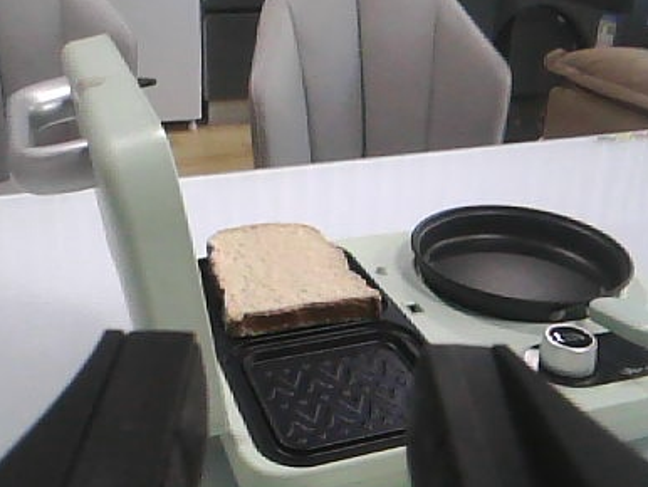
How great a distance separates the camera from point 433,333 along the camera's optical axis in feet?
1.81

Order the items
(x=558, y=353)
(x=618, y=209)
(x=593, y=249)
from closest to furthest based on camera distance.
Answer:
1. (x=558, y=353)
2. (x=593, y=249)
3. (x=618, y=209)

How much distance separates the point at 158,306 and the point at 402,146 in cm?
119.9

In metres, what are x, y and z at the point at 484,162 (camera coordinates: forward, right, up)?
(1.036, 0.202, 0.103)

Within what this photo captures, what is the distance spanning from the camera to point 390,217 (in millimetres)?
872

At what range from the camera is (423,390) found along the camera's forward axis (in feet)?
0.36

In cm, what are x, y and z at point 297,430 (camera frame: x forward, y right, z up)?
(46.3, -1.5, -10.3)

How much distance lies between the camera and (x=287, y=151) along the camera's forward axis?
141.1cm

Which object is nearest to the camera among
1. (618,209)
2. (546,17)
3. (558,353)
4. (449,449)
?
(449,449)

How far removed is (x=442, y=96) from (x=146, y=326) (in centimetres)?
119.5

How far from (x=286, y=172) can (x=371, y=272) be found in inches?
14.83

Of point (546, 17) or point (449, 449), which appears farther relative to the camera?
point (546, 17)

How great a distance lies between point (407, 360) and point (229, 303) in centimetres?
12.3

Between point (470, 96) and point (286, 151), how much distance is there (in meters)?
0.35

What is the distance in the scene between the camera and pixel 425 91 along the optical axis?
4.921 feet

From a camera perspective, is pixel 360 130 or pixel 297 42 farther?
pixel 360 130

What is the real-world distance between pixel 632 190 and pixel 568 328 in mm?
494

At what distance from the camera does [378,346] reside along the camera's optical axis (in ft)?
1.79

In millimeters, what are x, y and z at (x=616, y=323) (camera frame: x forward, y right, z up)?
(515, 180, -49)

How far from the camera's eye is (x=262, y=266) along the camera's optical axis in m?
0.60

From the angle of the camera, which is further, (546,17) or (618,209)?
(546,17)

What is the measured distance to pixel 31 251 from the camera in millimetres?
778

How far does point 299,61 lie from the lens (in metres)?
1.43
